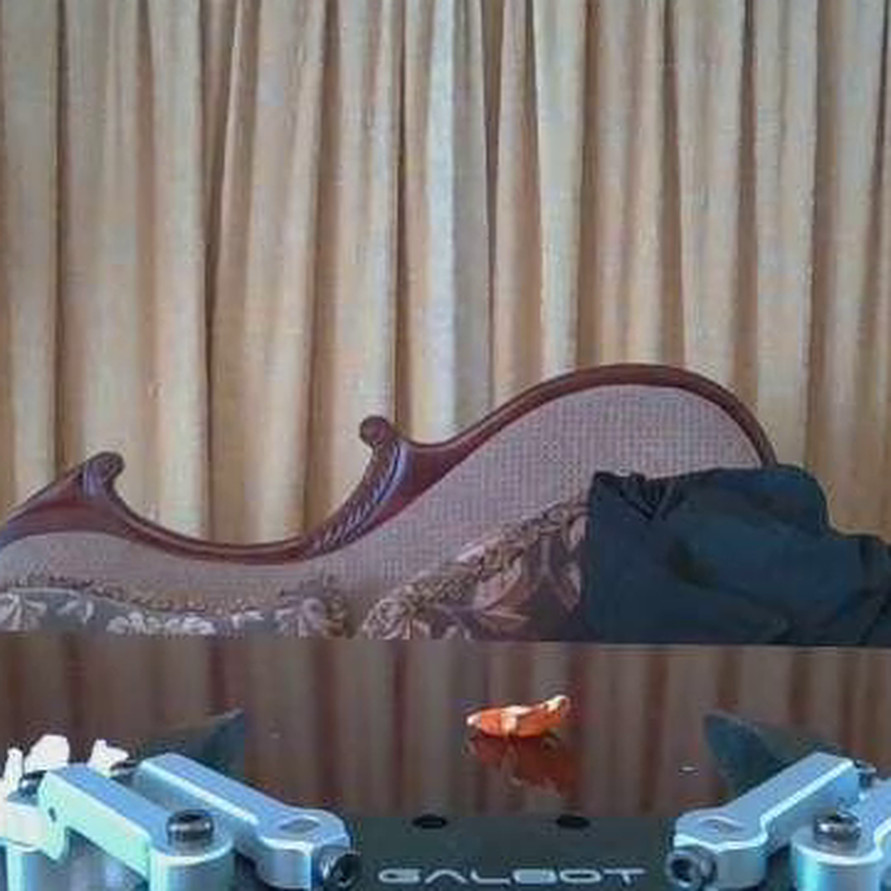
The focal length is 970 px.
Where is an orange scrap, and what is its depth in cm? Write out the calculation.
Pixel: (499, 721)
Edges: (473, 729), (565, 712)
Size in the image = √((565 − 473)² + (729 − 712)²) = 94 px
Real size ≈ 5.4 cm
Depth = focal length × real size ÷ size in the image = 970 × 5.4 ÷ 94 = 55.7 cm
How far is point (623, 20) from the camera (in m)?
2.338
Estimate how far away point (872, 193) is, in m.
2.345
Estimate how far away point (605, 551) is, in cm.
135.9
